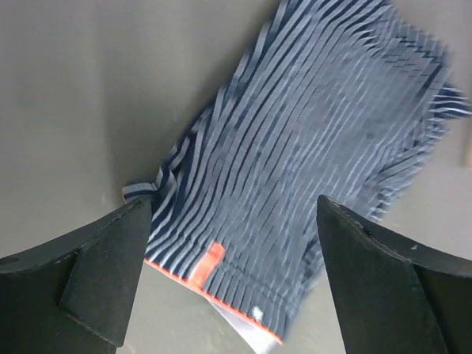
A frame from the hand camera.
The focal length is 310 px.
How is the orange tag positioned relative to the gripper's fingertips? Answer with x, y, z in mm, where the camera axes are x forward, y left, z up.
(49, 13, -41)
